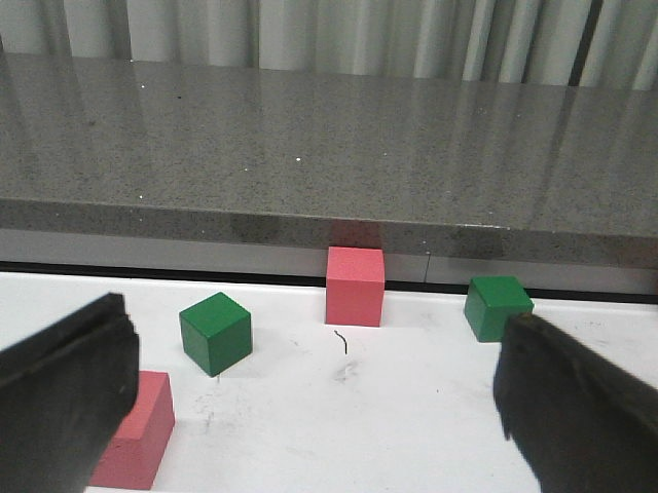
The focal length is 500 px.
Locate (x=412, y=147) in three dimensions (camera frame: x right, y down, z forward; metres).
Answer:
(0.120, -0.111, 0.733)

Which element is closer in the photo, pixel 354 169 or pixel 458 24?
pixel 354 169

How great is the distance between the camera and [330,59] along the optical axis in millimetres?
1116

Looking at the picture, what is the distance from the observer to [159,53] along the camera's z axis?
1087 mm

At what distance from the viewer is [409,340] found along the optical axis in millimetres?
522

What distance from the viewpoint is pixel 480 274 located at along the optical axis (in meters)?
0.585

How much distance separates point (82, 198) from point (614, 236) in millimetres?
573

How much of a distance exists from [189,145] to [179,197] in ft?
0.518

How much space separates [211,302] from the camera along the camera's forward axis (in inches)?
19.05

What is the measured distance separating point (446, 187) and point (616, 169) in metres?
0.257

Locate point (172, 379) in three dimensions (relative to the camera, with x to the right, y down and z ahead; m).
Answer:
(-0.144, 0.143, 0.464)

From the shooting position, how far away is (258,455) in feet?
1.318

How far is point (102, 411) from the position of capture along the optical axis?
0.087 m

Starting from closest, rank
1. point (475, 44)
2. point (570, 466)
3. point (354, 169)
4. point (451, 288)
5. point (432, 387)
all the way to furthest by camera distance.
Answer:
point (570, 466), point (432, 387), point (451, 288), point (354, 169), point (475, 44)

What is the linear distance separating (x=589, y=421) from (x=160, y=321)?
50.8cm

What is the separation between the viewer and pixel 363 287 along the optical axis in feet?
1.668

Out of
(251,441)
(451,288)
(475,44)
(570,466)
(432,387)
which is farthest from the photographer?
(475,44)

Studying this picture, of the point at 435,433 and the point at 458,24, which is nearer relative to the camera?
the point at 435,433

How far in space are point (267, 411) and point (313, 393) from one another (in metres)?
0.044

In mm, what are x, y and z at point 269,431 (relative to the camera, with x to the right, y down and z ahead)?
(-50, 173, 421)

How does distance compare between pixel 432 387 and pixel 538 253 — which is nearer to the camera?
pixel 432 387

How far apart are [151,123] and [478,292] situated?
1.756ft

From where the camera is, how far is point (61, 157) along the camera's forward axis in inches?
25.31
